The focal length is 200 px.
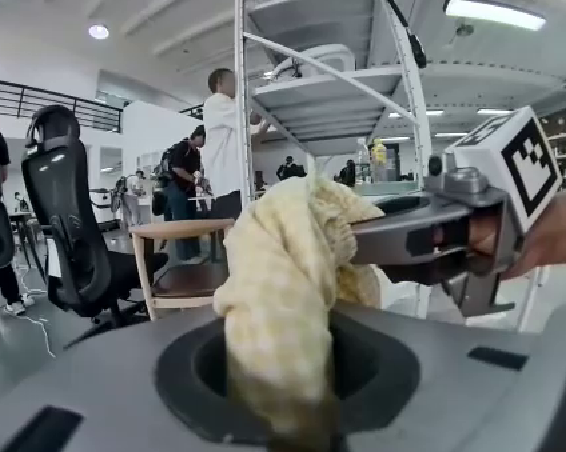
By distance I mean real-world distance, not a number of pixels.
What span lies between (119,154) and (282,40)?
22.122 ft

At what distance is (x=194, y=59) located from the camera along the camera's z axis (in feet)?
17.706

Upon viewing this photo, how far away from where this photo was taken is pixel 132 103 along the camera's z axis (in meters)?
4.468

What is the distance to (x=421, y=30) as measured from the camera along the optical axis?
143.4cm

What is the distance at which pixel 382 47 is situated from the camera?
1.904 metres

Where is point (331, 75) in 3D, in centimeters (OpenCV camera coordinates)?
(16.3, -48.1, 52.9)

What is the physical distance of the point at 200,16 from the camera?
3.472m

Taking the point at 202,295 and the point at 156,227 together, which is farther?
the point at 202,295

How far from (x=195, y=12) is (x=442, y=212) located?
272.61 inches

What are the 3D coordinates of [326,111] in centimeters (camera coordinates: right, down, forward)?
(22.5, -57.5, 90.1)

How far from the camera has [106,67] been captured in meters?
3.593

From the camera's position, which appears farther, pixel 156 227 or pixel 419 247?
pixel 156 227

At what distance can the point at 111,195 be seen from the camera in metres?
4.119

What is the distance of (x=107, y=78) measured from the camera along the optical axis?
13.170 ft

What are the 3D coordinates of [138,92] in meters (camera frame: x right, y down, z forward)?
(-5.339, -4.671, 5.331)

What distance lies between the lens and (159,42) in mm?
4225

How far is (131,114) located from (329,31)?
6.483 metres

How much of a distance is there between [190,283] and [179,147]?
165.8 centimetres

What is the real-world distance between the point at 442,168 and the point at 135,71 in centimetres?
832.9

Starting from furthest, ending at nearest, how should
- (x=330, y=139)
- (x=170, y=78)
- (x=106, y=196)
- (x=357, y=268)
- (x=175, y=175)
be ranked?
(x=170, y=78), (x=106, y=196), (x=175, y=175), (x=330, y=139), (x=357, y=268)

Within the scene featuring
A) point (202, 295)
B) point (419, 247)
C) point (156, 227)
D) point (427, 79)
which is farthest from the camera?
point (427, 79)

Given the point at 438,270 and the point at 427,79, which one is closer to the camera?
the point at 438,270

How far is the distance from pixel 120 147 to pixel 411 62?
711.7 centimetres
